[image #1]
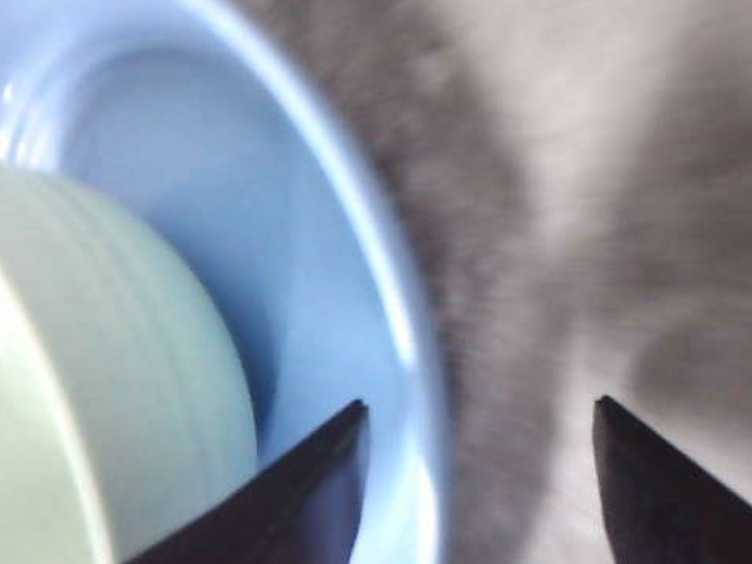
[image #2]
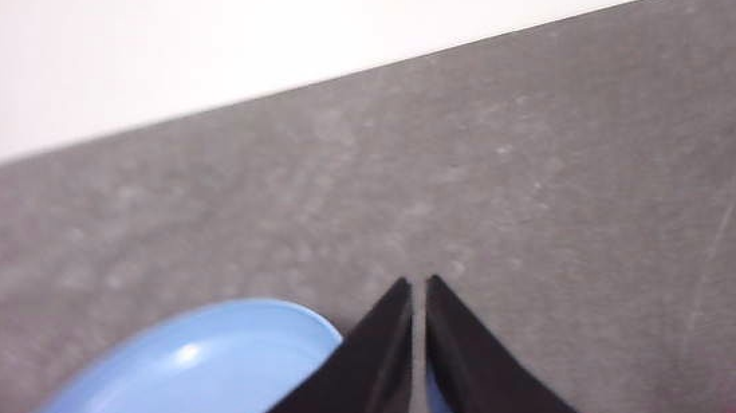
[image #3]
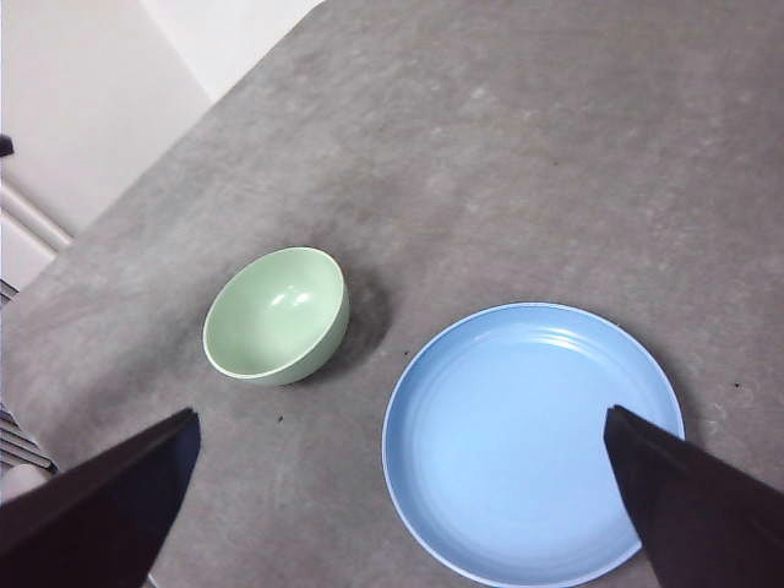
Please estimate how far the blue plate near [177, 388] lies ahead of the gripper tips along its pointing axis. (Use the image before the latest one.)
17.7 cm
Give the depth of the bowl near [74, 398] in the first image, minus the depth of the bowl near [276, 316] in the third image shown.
-42.6 cm
